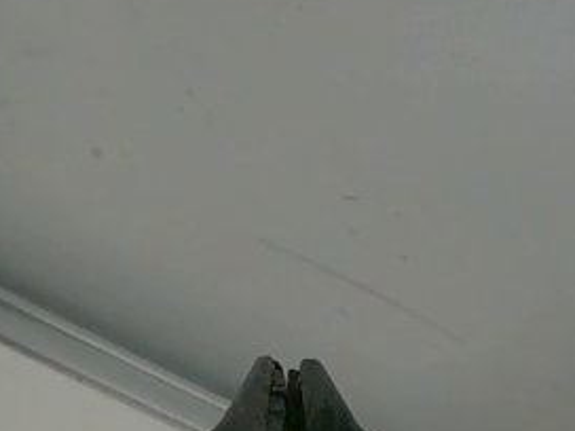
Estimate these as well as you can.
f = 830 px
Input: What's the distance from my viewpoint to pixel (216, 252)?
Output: about 621 millimetres
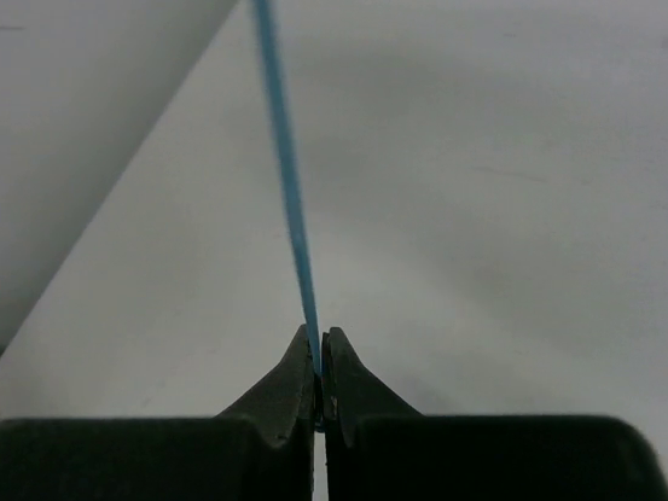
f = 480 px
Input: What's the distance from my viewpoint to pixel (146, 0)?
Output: about 588 millimetres
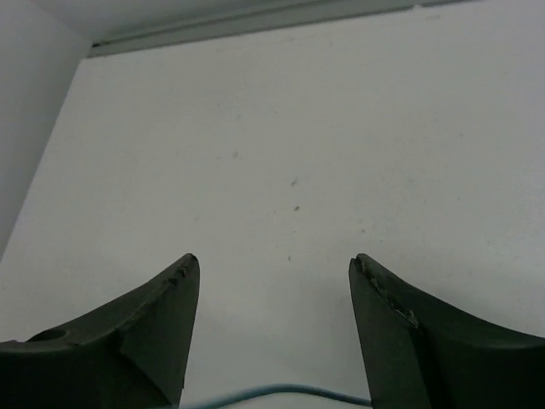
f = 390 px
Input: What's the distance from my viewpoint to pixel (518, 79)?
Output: about 285 millimetres
